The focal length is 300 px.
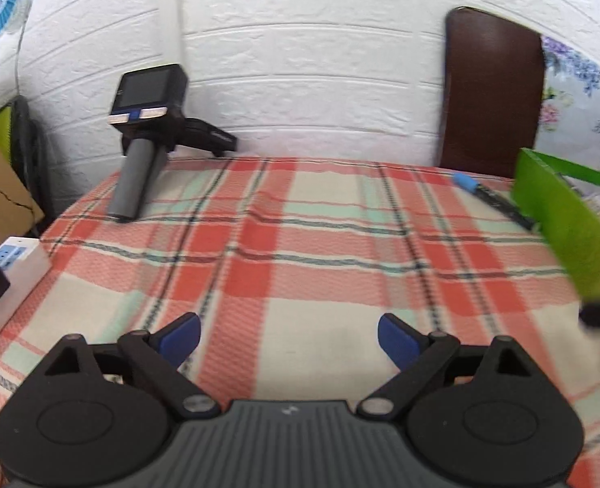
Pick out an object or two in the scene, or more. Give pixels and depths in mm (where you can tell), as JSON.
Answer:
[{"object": "power strip", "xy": [16, 260]}, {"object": "green box", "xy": [560, 212]}, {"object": "plaid tablecloth", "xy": [296, 244], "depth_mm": 240}, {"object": "light-blue cap", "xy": [466, 182], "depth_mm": 336}]

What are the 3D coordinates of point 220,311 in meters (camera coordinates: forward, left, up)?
(0.184, 0.050, -0.043)

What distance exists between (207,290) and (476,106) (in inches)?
16.39

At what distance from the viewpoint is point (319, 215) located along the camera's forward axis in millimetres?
276

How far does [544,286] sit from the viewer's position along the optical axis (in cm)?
19.6

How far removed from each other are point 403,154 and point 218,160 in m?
0.266

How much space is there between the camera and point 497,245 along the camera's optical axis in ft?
0.802

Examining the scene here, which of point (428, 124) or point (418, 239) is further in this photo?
point (428, 124)

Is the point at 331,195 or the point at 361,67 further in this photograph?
the point at 361,67

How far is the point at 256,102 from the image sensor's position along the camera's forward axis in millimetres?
390

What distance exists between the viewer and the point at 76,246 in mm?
237

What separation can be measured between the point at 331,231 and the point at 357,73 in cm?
24.7

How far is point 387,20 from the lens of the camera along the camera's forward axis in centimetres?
30.9

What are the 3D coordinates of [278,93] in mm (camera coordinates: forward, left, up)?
(381, 28, 208)

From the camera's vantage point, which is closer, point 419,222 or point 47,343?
point 47,343

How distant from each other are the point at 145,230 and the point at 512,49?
0.524m

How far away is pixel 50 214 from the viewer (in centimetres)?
39.9

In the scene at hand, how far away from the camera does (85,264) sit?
21.9 centimetres
